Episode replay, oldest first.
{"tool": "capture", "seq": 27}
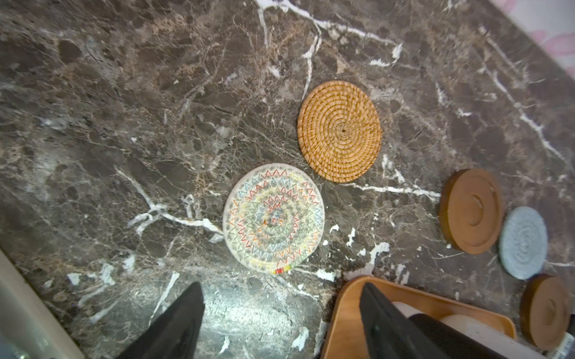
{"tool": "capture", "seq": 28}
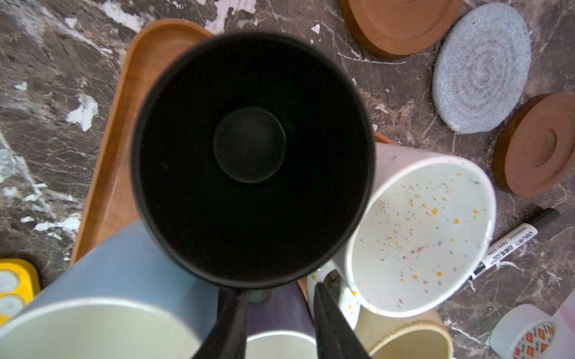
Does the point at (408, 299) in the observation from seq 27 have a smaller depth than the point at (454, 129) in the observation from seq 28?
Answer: no
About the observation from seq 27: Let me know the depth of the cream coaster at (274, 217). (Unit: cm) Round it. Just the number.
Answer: 20
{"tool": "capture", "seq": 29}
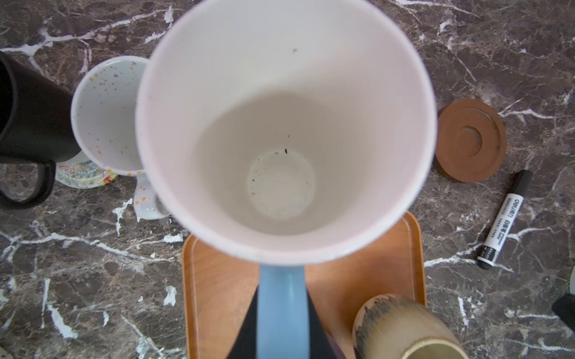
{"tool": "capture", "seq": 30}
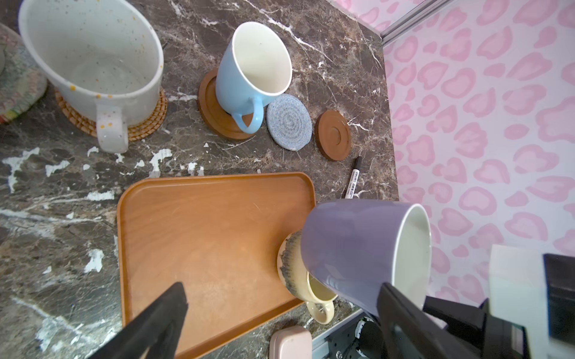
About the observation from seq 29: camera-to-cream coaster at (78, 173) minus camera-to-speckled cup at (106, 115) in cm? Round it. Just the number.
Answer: 6
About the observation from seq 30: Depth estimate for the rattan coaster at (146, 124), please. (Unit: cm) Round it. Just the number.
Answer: 26
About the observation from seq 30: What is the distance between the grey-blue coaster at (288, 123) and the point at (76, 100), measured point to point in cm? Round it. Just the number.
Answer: 29
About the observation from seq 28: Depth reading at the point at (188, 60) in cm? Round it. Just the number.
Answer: 6
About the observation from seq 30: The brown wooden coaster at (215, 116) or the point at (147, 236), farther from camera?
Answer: brown wooden coaster at (215, 116)
